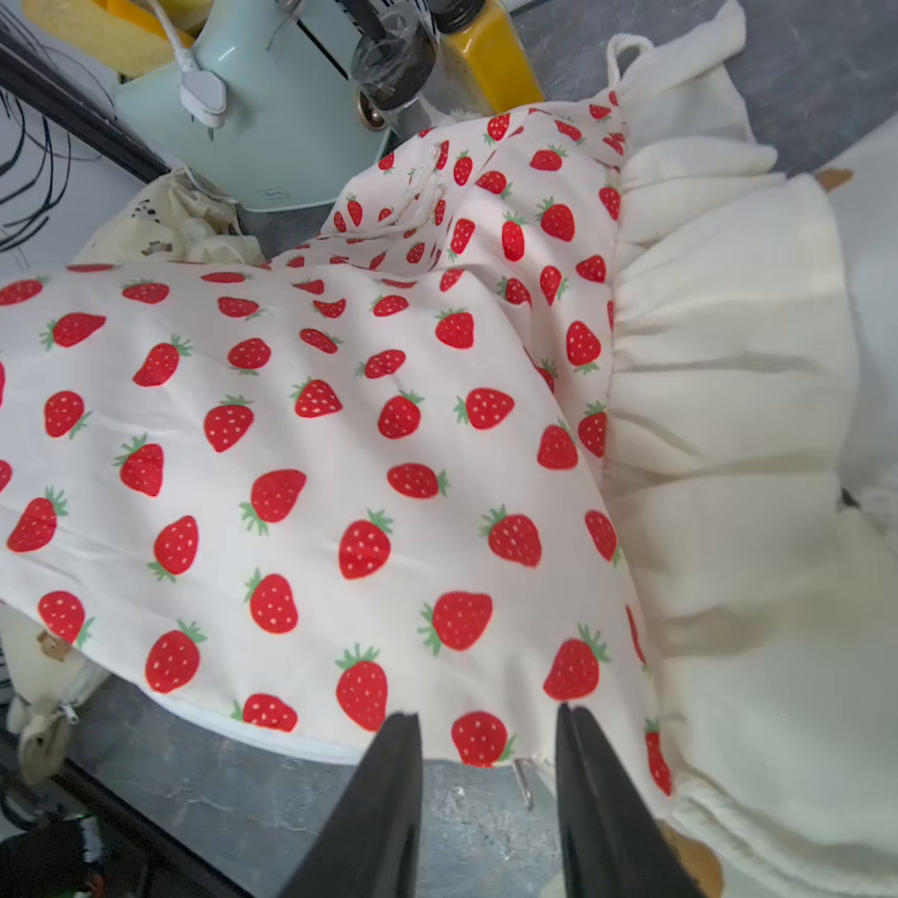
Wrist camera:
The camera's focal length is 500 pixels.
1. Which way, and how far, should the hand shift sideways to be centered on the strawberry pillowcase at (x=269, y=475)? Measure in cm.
Looks like 7.9 cm to the left.
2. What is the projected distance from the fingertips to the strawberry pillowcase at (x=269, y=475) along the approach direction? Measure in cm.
Estimated 9.3 cm.
